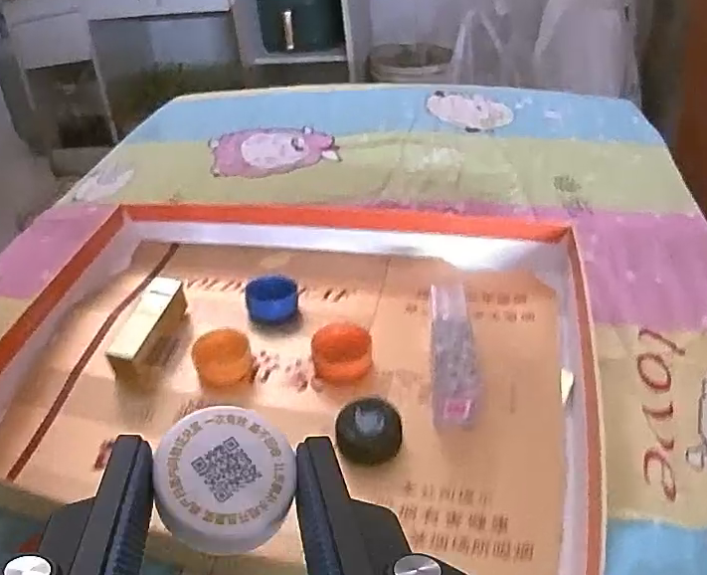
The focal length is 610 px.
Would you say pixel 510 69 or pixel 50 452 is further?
pixel 510 69

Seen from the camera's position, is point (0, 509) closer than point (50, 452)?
Yes

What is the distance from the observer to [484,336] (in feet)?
1.05

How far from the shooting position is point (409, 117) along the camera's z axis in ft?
1.88

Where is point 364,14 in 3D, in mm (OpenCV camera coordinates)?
(62, -840, 1777)

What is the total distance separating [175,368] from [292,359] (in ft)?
0.20

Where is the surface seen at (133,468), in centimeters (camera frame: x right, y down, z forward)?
(-3.9, 3.3, 10.4)

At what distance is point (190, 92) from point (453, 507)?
1.95m

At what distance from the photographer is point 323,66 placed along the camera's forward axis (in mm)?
1774

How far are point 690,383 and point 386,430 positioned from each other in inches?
6.68

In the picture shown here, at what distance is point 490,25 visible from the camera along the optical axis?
1286mm

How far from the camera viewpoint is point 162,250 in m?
0.41

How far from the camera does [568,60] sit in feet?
4.46

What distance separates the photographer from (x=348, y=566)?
0.250 feet

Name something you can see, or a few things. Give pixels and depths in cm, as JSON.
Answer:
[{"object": "pastel cartoon cloth", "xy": [688, 251], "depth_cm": 38.2}]

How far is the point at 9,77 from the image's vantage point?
204.3 centimetres

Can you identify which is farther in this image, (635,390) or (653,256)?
(653,256)
